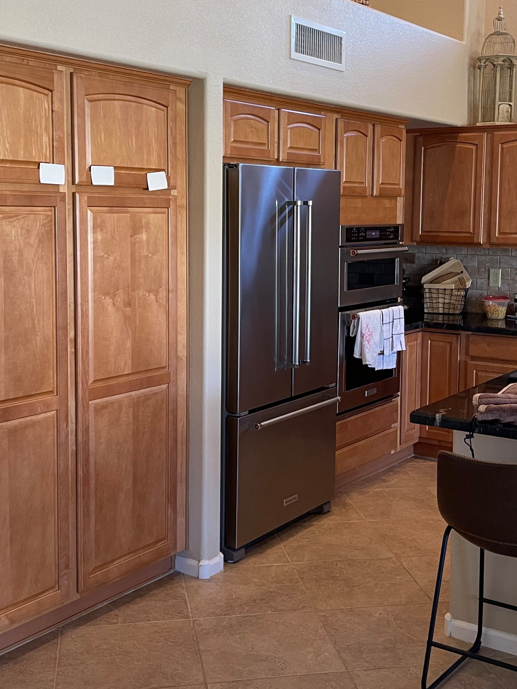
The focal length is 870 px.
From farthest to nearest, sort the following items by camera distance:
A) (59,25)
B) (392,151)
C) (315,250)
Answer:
1. (392,151)
2. (315,250)
3. (59,25)

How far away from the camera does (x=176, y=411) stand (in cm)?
372

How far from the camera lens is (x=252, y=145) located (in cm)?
395

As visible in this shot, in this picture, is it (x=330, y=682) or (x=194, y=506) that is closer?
(x=330, y=682)

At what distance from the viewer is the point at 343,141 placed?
181 inches

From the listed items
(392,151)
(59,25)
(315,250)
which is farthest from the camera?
(392,151)

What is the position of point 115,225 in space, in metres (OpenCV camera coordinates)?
(-0.54, -0.46, 3.33)

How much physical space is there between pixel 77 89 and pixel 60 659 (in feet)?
6.68

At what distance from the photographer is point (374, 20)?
14.9 ft

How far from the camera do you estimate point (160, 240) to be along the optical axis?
353cm

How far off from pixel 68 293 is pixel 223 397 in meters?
0.95

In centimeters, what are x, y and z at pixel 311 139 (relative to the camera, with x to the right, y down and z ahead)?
(27, -104, 435)

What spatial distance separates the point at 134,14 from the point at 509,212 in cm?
306

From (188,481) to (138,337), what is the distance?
2.39ft

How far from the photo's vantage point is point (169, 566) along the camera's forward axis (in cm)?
390

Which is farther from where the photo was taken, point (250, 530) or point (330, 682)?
point (250, 530)

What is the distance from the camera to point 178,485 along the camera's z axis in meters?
3.79

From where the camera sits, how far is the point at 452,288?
18.6 feet

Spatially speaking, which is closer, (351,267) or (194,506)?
(194,506)

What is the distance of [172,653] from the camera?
10.5 ft

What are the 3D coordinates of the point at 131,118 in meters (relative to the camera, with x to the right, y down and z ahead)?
(-0.49, -0.87, 3.33)

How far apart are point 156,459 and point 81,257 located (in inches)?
36.8

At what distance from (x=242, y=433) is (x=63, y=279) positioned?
1141 mm
